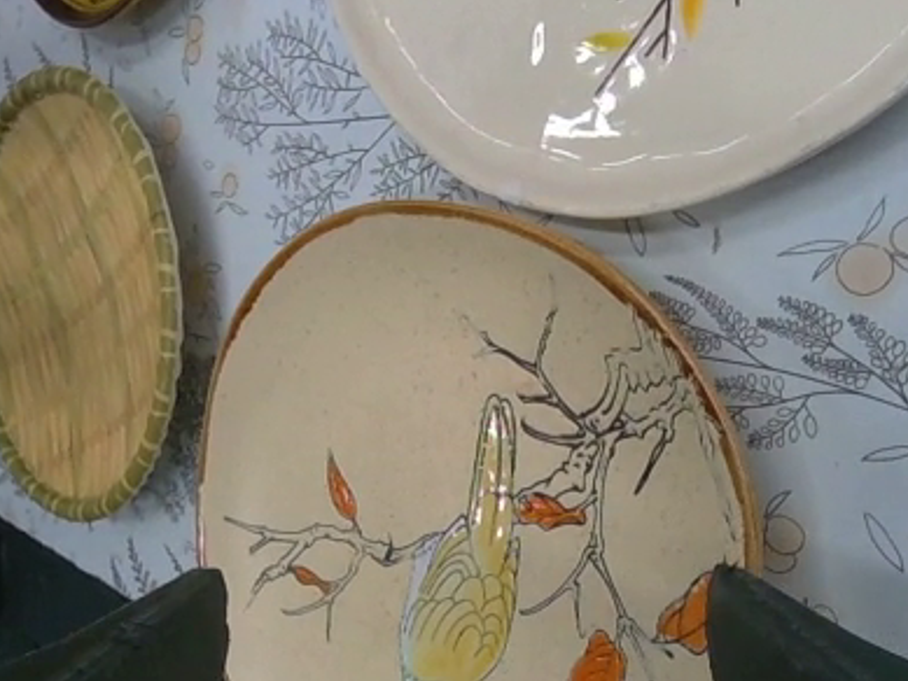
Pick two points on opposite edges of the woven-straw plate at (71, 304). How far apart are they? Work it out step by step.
Physical size ≈ 17.4 cm
Edge pixels: (55, 68), (86, 519)
Size in the image = √((86 - 55)² + (519 - 68)²) = 452 px
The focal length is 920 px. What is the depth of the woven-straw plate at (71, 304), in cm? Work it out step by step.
Distance = focal length · physical size / size in the image = 920 · 17.4 / 452 = 35.4 cm
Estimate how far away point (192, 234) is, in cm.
33.8
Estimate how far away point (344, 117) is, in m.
0.280
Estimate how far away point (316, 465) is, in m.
0.291
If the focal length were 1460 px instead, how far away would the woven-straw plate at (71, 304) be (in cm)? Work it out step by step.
Distance = focal length · physical size / size in the image = 1460 · 17.4 / 452 = 56.2 cm
